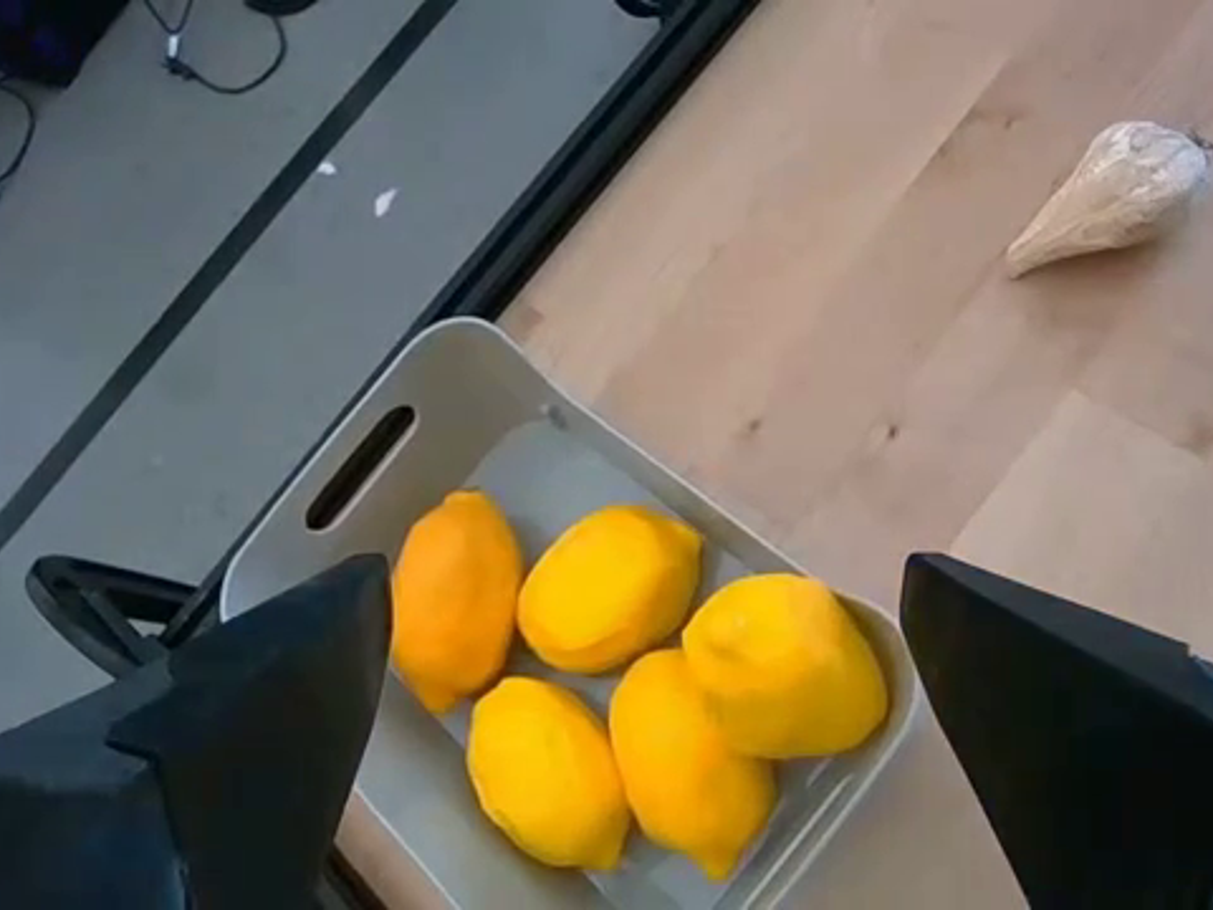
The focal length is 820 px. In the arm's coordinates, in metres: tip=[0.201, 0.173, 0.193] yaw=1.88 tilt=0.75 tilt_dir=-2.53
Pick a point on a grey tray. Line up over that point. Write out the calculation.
Grey tray: pixel (355, 473)
Spot straight below the gripper: (733, 686)
Error right in the picture ≈ -0.135 m
Error up in the picture ≈ 0.083 m
Picture right, in the arm's axes = (cos(yaw), sin(yaw)) = (cos(1.88), sin(1.88)) = (-0.304, 0.953)
Picture up, in the arm's axes = (-sin(yaw), cos(yaw)) = (-0.953, -0.304)
Move = error right × picture right + error up × picture up = -0.135 × (-0.304, 0.953) + 0.083 × (-0.953, -0.304) = (-0.038, -0.154) m
Target = tip + move = (0.201, 0.173) + (-0.038, -0.154) = (0.163, 0.019) m
Distance to move = √((-0.038)² + (-0.154)²) = 0.159 m
Lined up before moving (within 0.02 m)? 0.159 ≥ 0.02, so no
